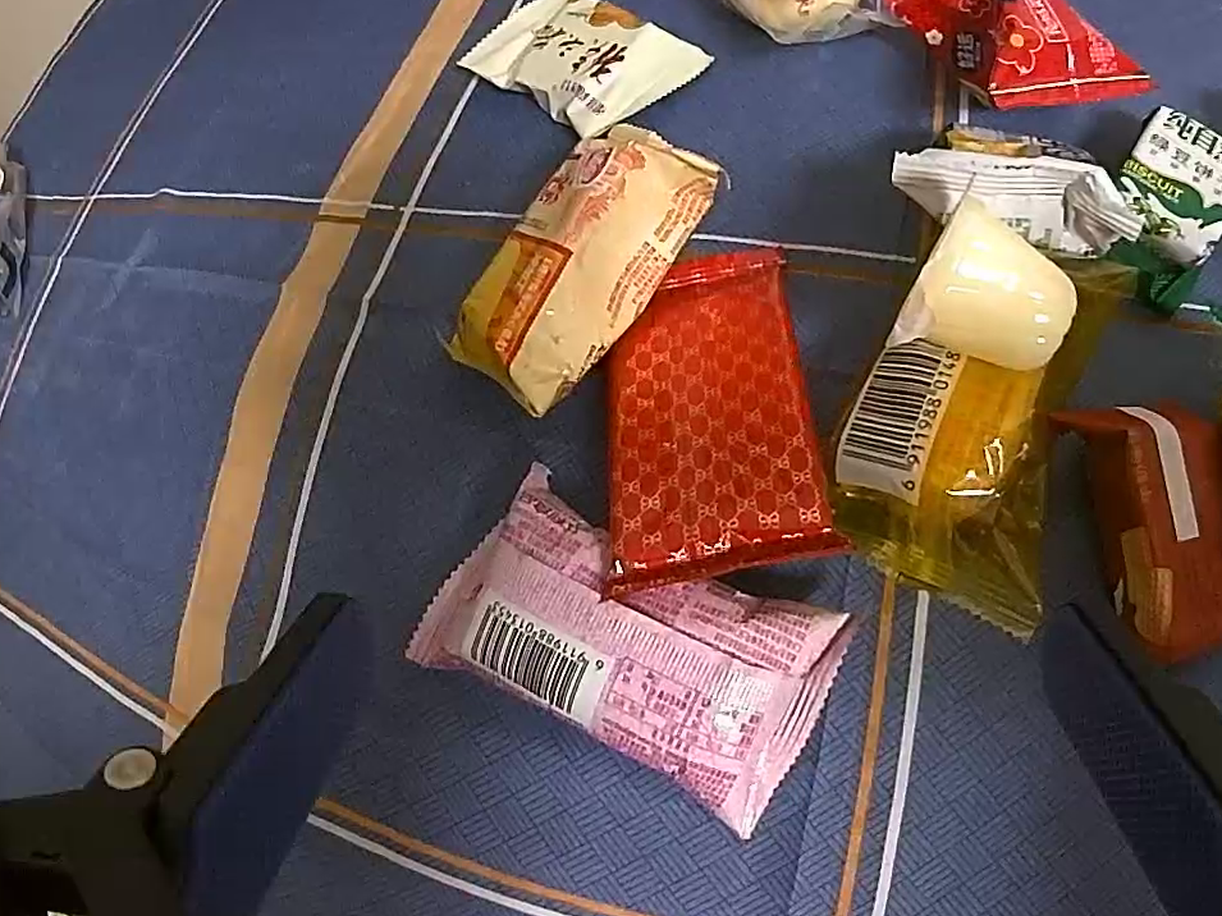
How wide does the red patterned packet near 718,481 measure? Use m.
0.055 meters.
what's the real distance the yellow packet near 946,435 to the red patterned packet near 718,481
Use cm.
5.9 centimeters.
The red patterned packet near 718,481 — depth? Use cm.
20.1 centimeters.
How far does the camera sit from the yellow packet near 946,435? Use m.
0.185 meters.
